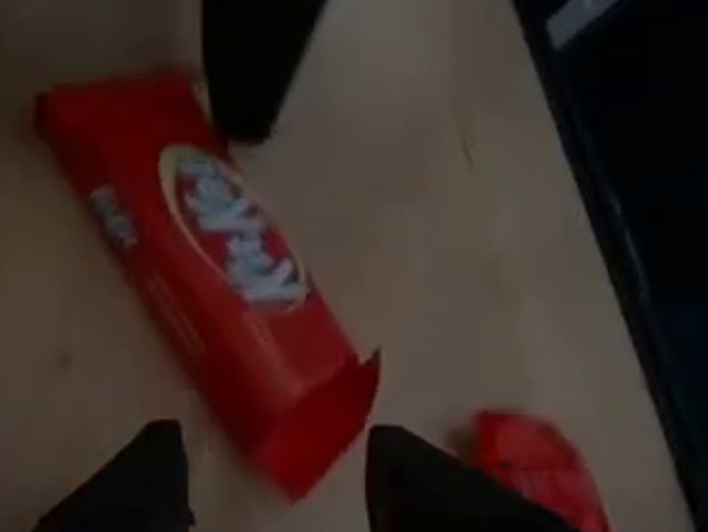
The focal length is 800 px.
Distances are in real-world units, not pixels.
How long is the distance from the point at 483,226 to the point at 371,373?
76 millimetres

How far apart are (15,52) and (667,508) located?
0.184 meters

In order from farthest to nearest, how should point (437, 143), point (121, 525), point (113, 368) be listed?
point (437, 143)
point (113, 368)
point (121, 525)

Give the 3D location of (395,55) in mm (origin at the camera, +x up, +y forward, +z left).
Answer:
(55, 219, -10)

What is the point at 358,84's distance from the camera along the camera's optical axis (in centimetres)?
20.2

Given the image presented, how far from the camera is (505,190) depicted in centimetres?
22.7

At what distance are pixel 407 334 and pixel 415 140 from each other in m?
0.058

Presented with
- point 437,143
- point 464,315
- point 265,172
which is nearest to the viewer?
point 265,172

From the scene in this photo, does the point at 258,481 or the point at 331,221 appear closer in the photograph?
the point at 258,481

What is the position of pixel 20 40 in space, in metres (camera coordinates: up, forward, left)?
(0.040, 0.135, 0.059)

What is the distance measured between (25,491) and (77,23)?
0.089 m

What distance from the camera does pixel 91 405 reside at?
0.114 metres

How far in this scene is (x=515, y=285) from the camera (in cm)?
21.0

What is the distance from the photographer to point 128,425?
11.6cm

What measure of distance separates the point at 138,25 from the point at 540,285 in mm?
121

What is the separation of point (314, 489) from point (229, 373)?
0.088 ft

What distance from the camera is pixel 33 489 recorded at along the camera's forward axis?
0.333 feet

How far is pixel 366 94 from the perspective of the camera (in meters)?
0.203

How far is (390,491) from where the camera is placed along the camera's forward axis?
9.5cm

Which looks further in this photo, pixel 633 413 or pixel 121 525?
pixel 633 413

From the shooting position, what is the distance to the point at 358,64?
205 millimetres

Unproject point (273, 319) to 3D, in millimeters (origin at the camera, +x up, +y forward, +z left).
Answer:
(-9, 132, 14)

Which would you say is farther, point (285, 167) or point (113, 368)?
point (285, 167)
